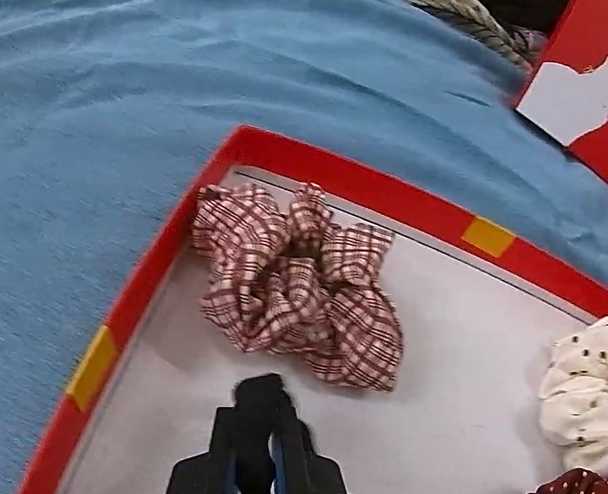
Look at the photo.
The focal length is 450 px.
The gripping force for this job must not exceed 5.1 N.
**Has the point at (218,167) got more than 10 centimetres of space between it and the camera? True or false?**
True.

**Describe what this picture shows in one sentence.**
A black gripper reaches over a shallow red-edged box holding a checked scrunchie and other fabric items, set on a blue cloth.

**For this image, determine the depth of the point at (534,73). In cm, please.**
37.5 centimetres.

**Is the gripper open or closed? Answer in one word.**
Closed

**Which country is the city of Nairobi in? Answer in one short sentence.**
Nairobi is in Kenya.

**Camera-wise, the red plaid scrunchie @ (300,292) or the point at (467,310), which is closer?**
The red plaid scrunchie @ (300,292).

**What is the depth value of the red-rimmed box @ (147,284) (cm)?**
15.1 centimetres.

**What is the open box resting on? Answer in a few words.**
On a blue cloth

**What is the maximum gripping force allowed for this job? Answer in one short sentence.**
The maximum gripping force allowed is 5.1 N.

